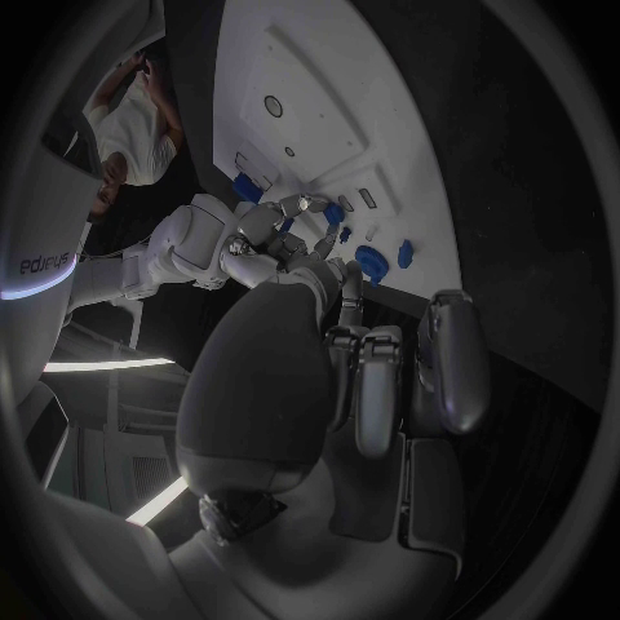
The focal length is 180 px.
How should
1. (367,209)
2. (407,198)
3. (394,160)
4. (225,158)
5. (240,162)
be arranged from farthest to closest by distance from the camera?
(225,158) > (240,162) > (367,209) > (407,198) > (394,160)

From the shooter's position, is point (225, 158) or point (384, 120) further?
point (225, 158)

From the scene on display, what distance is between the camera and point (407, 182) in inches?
4.92

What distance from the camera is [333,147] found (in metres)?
0.133

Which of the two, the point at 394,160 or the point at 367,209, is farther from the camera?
the point at 367,209

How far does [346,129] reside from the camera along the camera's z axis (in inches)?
4.33

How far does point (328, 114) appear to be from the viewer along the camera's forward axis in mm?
105

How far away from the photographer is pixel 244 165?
220 millimetres

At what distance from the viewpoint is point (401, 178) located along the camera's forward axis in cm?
12.6

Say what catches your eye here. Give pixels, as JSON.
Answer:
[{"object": "white curved panel", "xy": [319, 102]}]

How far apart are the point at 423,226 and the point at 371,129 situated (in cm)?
9.3

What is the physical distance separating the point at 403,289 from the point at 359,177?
19.5cm

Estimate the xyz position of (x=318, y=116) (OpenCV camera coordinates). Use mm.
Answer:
(5, -128, 112)

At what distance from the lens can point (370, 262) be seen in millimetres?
261

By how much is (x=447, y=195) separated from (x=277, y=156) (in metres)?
0.201

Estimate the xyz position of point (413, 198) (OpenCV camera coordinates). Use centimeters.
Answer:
(9.2, -8.2, 13.3)

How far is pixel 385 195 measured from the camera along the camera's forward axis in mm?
144

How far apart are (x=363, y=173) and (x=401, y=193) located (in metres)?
0.038
